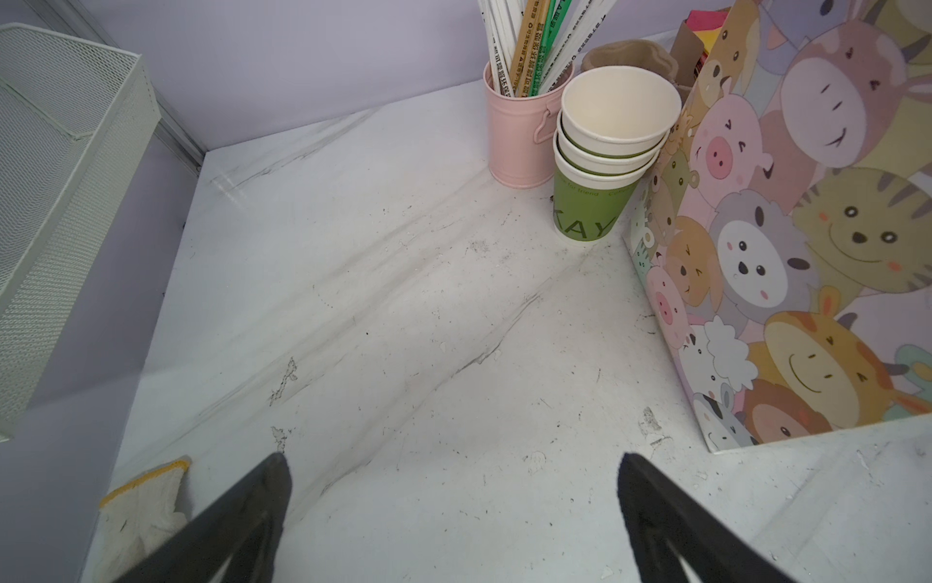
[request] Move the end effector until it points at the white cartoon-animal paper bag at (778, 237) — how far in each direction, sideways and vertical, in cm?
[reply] Centering the claw on the white cartoon-animal paper bag at (778, 237) means moving it 16.9 centimetres right and 3.3 centimetres up.
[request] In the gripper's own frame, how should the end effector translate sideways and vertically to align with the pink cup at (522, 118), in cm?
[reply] To line the gripper up with the pink cup at (522, 118) in its own frame, it should move 7.3 centimetres right and 8.2 centimetres up.
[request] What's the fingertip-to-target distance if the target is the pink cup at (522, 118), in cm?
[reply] Distance from the fingertips to the pink cup at (522, 118): 33.3 centimetres.
